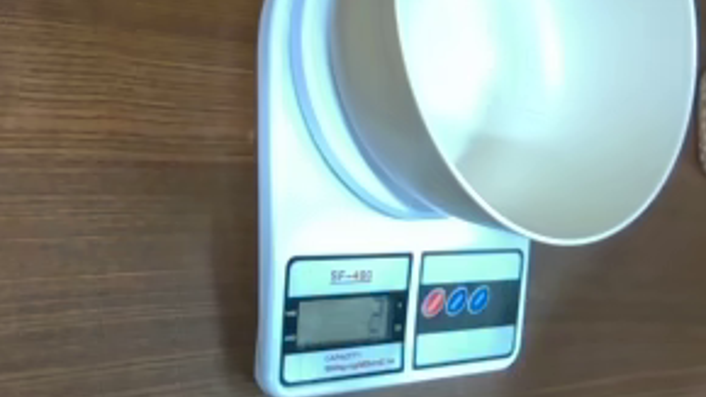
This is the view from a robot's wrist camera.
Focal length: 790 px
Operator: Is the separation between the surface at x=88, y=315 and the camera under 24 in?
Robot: yes
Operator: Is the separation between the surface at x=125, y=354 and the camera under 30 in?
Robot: yes
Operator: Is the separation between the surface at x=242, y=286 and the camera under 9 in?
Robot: no
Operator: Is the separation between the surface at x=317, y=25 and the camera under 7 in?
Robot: no
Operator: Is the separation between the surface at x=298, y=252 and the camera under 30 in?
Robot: yes
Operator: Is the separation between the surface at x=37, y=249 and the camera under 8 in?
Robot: no
